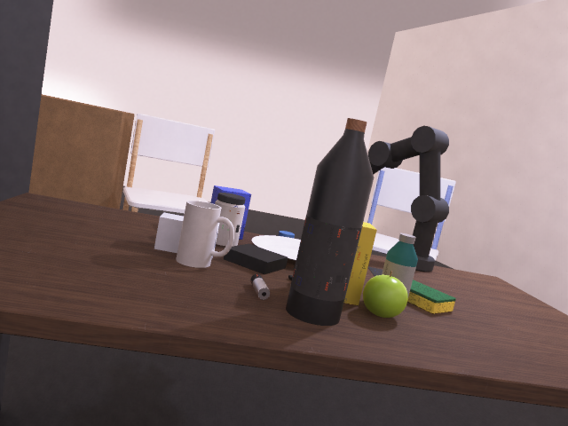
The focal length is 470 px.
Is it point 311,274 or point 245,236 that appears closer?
point 311,274

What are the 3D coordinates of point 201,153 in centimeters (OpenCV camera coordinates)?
(-45.6, -32.8, 260.9)

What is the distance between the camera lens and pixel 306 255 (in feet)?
2.320

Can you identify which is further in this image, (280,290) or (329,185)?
(280,290)

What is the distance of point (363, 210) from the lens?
27.59 inches

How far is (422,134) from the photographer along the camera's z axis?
48.68 inches

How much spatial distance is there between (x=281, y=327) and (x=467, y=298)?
56.7 centimetres

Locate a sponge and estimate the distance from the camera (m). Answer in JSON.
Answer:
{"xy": [429, 299], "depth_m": 0.891}

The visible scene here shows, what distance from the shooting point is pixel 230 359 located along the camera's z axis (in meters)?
0.595

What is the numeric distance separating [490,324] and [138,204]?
1658 mm

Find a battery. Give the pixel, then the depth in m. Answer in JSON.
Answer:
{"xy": [260, 287], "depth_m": 0.769}

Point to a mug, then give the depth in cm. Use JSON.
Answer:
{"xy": [201, 234], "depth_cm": 85.3}

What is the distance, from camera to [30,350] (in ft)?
5.257

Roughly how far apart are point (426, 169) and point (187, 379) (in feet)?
3.496

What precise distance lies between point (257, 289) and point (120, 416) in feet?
2.837

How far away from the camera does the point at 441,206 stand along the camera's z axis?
4.026 feet

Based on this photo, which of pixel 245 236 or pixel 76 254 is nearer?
pixel 76 254

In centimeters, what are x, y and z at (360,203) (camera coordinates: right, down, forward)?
(11.3, -1.4, 69.1)

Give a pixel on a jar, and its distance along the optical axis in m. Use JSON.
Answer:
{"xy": [232, 213], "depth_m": 1.029}

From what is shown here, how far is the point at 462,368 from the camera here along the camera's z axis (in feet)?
2.173

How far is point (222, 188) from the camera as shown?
3.713ft
